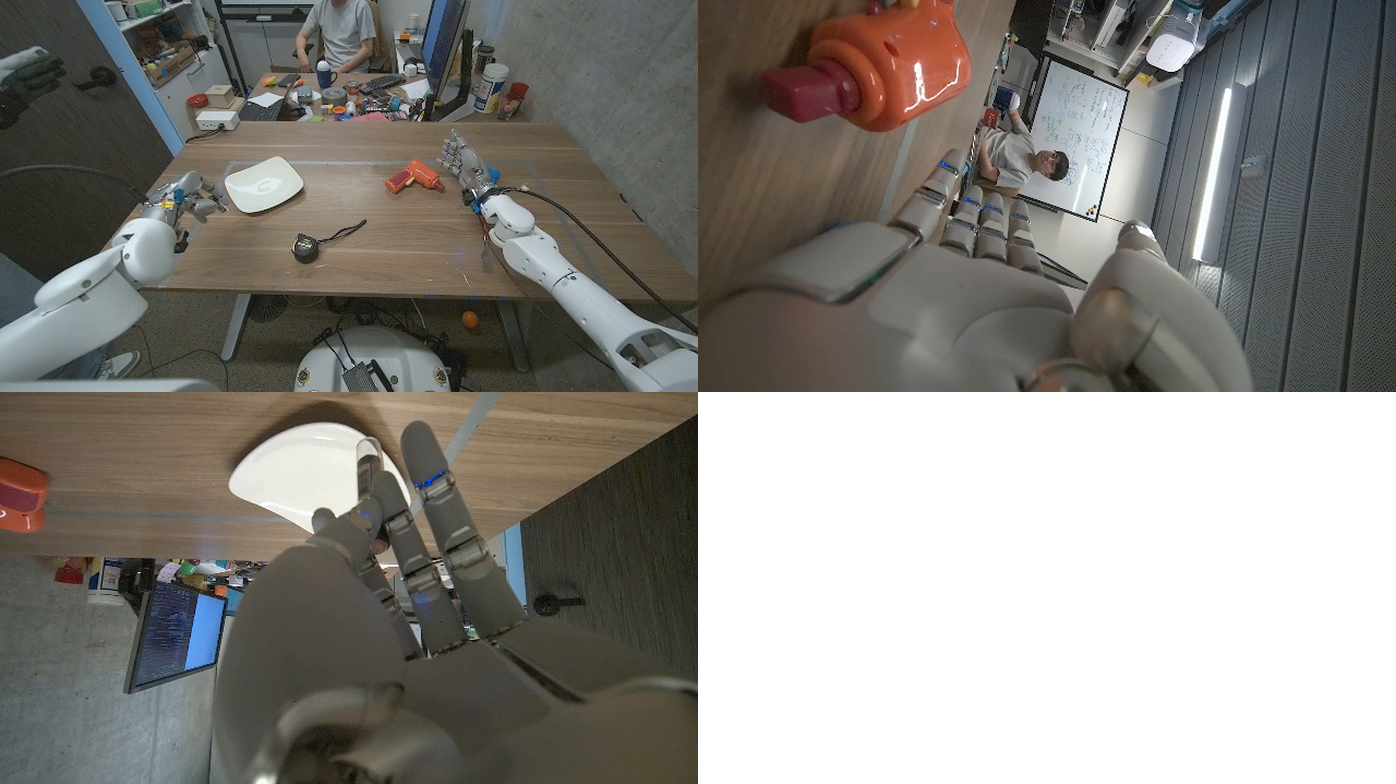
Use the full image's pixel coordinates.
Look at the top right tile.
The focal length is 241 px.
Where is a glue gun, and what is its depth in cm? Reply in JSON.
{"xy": [885, 65], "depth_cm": 11.8}
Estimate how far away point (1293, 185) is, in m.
1.297
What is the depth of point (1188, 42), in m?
1.656
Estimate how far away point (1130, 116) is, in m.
2.367
